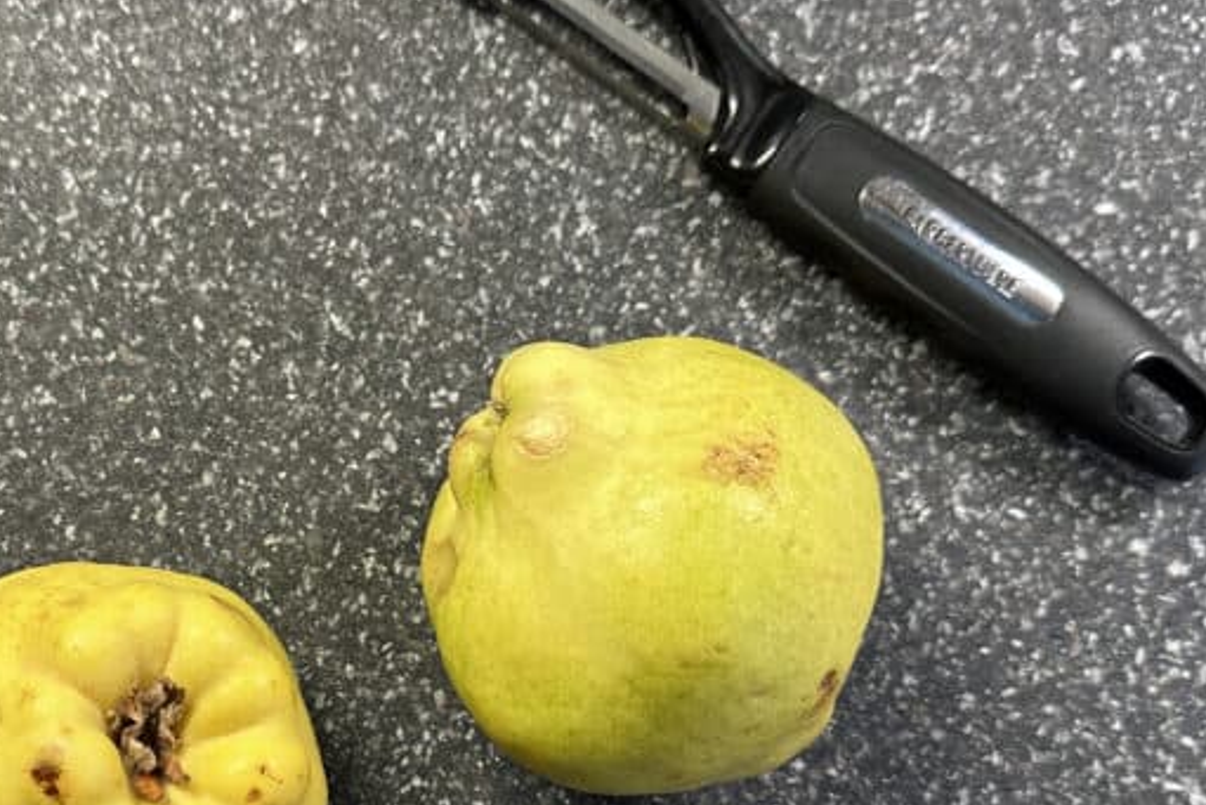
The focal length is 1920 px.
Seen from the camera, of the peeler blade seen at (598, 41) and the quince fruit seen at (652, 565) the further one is the peeler blade.
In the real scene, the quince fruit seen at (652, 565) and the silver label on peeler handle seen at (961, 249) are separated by 11.6 cm, point to point.
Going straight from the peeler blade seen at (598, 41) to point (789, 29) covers 4.3 cm.
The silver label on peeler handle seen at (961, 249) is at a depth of 38.8 cm.
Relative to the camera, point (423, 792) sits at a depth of 40.9 cm.
